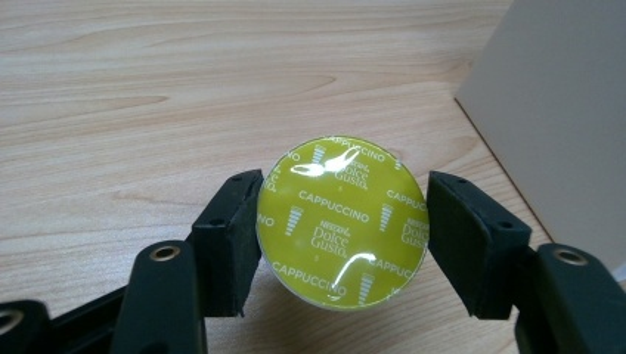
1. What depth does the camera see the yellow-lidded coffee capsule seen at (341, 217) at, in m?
The yellow-lidded coffee capsule seen at (341, 217) sits 0.082 meters from the camera.
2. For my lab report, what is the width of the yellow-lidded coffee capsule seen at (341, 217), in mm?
The width of the yellow-lidded coffee capsule seen at (341, 217) is 46 millimeters.
